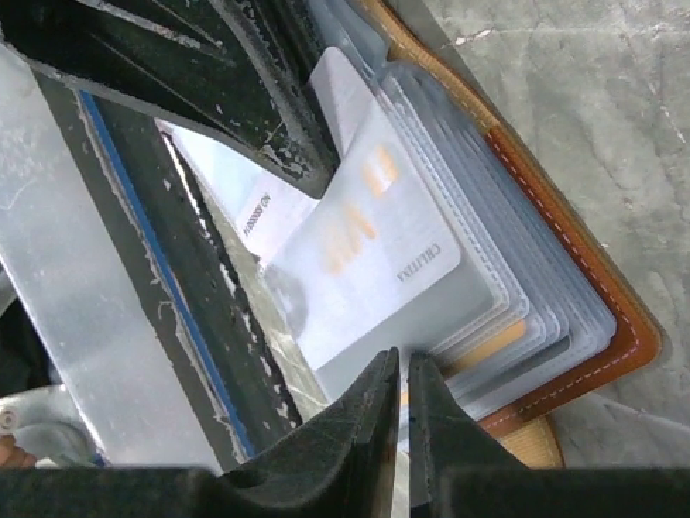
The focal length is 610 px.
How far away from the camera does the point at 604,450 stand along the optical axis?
136 millimetres

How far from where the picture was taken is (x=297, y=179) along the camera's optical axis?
0.15 meters

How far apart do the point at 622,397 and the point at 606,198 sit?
45 millimetres

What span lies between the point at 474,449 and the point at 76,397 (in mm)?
687

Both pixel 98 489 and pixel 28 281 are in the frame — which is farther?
pixel 28 281

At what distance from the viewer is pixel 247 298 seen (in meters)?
0.26

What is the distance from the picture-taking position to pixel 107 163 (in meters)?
0.31

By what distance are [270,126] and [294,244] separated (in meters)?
0.04

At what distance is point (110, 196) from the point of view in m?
0.33

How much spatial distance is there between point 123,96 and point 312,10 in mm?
51

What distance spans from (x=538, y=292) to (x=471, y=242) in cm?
1.6

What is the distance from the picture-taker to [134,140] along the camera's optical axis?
0.29 meters

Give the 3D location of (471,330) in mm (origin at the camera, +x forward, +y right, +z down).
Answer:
(128, 27, 15)

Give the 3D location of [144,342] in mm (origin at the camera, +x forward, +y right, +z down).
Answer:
(389, -120, 51)

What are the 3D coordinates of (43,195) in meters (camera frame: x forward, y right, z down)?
(0.445, -0.201, -0.042)

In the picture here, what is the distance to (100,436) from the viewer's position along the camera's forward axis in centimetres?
67.3

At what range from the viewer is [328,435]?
0.09 m

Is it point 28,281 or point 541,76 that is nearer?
point 541,76

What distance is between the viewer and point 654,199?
0.347 ft

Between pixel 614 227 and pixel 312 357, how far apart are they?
0.10m

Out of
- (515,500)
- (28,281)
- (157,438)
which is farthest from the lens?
(28,281)

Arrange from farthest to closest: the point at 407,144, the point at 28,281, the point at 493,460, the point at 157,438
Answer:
the point at 28,281
the point at 157,438
the point at 407,144
the point at 493,460

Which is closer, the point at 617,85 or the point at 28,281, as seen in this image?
the point at 617,85
